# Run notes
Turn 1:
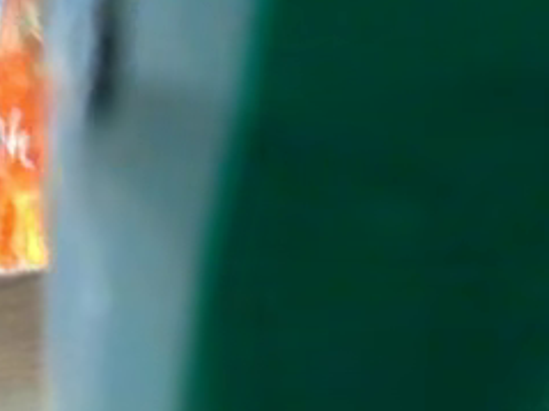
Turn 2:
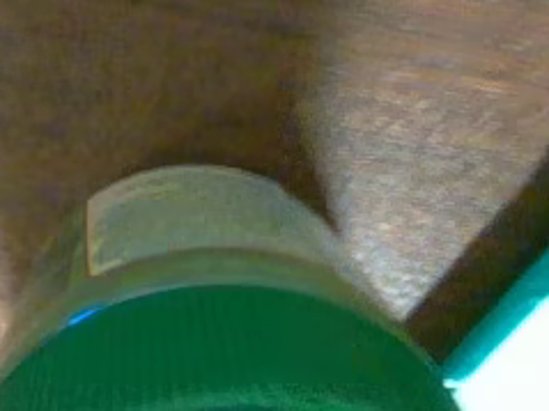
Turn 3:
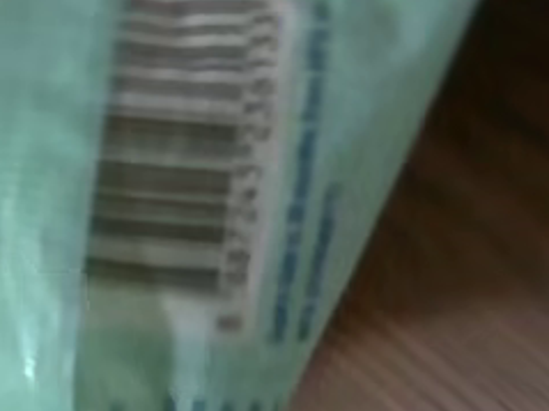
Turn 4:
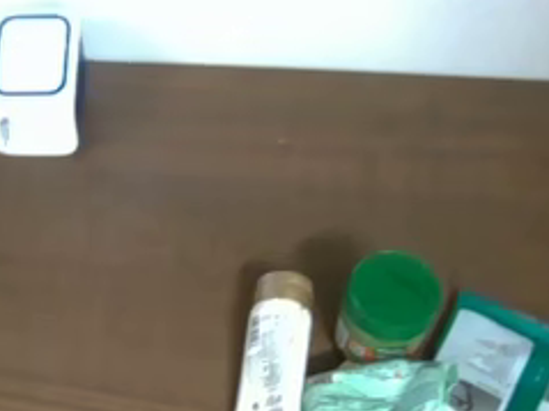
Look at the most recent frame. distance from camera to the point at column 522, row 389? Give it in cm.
That's 60.8 centimeters.
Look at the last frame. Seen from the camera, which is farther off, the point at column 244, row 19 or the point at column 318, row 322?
The farther one is the point at column 244, row 19.
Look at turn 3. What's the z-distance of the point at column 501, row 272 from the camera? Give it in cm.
Its depth is about 9.3 centimeters.
